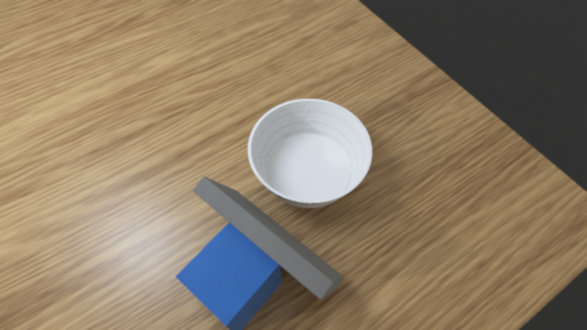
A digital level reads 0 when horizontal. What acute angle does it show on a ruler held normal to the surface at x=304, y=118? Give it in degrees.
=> 19 degrees.
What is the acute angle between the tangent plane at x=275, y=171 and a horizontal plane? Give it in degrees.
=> 0 degrees.
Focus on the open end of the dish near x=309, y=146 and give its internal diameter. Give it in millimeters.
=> 130 mm.
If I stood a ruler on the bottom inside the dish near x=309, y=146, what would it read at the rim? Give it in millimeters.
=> 46 mm.
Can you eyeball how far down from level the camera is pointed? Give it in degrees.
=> 59 degrees.
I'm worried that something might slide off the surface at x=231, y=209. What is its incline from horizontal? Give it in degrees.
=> 22 degrees.
